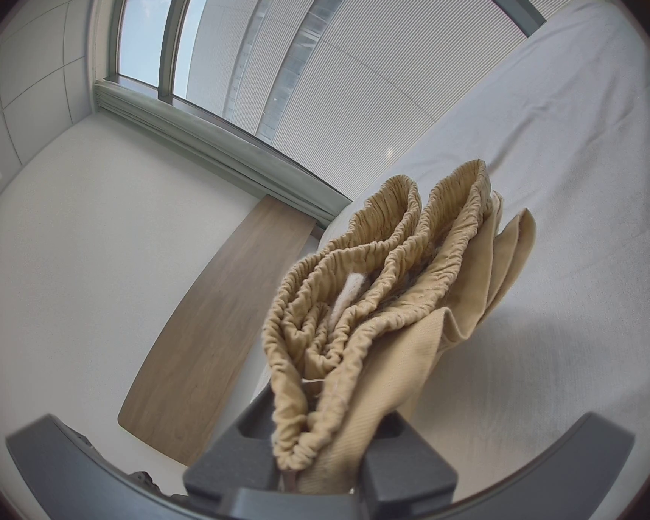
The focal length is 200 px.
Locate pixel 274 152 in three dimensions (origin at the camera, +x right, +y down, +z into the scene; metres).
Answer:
(-0.309, -0.666, 1.106)

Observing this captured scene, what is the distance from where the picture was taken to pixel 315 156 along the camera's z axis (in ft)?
3.541

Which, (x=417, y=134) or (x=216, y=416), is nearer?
(x=216, y=416)

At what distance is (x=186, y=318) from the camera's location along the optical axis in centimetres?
74.4

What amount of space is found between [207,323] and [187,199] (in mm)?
793

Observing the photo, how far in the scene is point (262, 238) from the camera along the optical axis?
3.604 feet

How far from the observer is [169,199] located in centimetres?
98.7

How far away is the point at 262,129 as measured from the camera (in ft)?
3.425

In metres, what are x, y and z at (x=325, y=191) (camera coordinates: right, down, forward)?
(0.003, -0.411, 1.141)

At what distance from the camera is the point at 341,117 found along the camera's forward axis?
0.874 meters

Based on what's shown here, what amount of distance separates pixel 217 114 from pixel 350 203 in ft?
3.620

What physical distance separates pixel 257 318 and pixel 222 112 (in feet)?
4.336

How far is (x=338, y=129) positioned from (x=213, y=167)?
87.2 centimetres

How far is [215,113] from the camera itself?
1.039 metres

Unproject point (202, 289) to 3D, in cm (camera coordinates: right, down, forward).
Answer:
(-58.4, 13.8, 83.3)

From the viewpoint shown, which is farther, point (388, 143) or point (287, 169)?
point (287, 169)

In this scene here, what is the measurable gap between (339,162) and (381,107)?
1.233ft

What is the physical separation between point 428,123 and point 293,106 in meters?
0.697

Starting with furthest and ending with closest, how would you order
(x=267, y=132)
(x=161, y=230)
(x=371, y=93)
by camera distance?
(x=267, y=132)
(x=161, y=230)
(x=371, y=93)

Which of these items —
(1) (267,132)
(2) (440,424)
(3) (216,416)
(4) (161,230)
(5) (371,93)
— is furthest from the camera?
(1) (267,132)

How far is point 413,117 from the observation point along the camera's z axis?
76.4cm

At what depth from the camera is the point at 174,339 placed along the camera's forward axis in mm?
680
